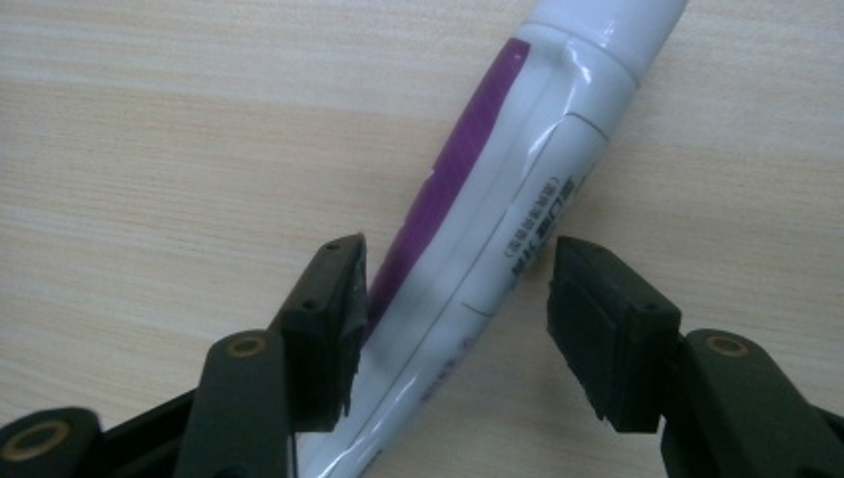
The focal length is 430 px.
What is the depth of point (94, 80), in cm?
14.2
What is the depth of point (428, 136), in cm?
12.1
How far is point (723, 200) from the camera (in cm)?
10.7
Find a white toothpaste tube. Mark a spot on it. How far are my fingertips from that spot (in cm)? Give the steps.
Where the fingertips would meet: pixel (455, 264), depth ≈ 11.2 cm
White toothpaste tube: pixel (546, 106), depth ≈ 8.7 cm
Forward = object depth − fingertip depth = 8.7 − 11.2 = -2.5 cm
Right of the fingertips ≈ 1.6 cm
Down from the fingertips ≈ -3.3 cm
Total distance = √(forward² + right² + down²) = √((-2.5)² + 1.6² + (-3.3)²) = 4.4 cm
